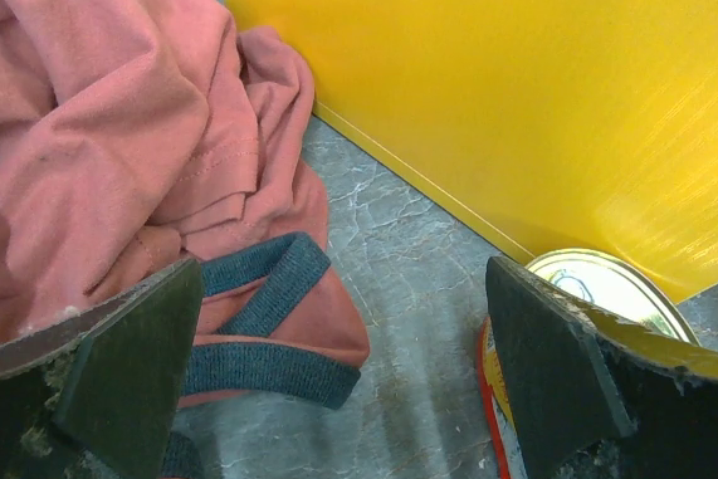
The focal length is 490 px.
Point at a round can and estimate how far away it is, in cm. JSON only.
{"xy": [591, 275], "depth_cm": 17.8}
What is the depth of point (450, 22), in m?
0.162
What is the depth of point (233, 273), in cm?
19.5
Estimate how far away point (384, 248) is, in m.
0.225
